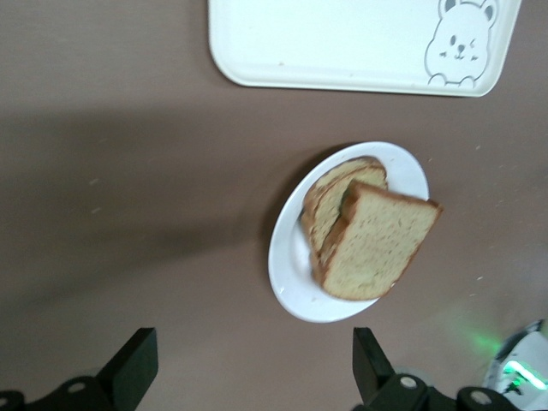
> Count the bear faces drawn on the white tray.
There is one bear face drawn on the tray.
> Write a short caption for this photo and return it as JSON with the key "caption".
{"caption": "Slices of bread on a white plate beside a tray with a bear drawing"}
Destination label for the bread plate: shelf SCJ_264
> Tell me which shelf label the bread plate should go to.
The bread plate should go to shelf SCJ_264.
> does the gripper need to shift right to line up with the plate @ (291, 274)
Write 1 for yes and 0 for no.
1
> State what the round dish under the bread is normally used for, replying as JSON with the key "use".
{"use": "holding and serving food"}
